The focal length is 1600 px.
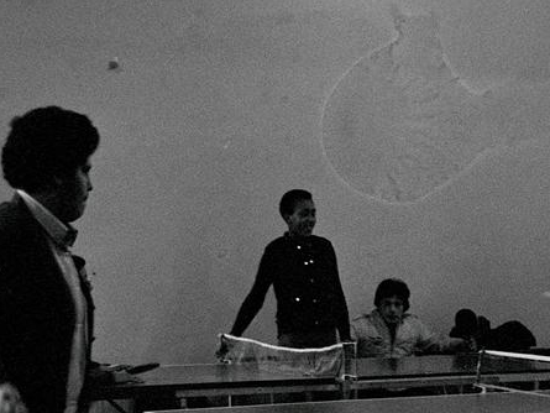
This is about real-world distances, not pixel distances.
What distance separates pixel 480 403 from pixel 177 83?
4.40 metres

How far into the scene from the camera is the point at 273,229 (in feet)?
30.9

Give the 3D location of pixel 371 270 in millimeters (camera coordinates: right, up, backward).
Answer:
(581, -384, -9644)

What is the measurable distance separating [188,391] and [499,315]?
3985mm

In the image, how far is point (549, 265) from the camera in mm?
10057

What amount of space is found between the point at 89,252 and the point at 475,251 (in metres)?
2.43

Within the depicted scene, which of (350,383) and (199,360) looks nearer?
(350,383)

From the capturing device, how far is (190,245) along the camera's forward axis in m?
9.24

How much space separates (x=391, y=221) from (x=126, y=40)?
6.30 feet

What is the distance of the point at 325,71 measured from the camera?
9.56 metres

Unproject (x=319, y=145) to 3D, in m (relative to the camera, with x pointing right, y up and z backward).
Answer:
(0.27, 0.36, -9.54)

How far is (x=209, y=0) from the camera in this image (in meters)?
9.33

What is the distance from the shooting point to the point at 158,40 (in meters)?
9.20

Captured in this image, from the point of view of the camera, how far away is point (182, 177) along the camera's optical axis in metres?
9.22

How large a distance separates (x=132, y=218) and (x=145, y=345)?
28.5 inches

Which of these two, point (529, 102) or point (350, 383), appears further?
point (529, 102)

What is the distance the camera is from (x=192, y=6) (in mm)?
9287

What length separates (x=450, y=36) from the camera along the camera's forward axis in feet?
32.2

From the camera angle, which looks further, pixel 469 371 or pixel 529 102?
pixel 529 102

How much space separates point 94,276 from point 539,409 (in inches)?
176

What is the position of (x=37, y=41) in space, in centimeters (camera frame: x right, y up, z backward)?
(-130, 90, -899)
